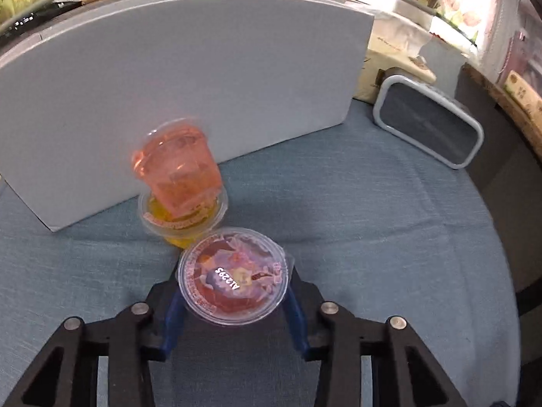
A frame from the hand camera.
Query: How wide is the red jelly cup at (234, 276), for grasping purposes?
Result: 0.05m
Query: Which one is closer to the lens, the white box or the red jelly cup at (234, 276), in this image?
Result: the red jelly cup
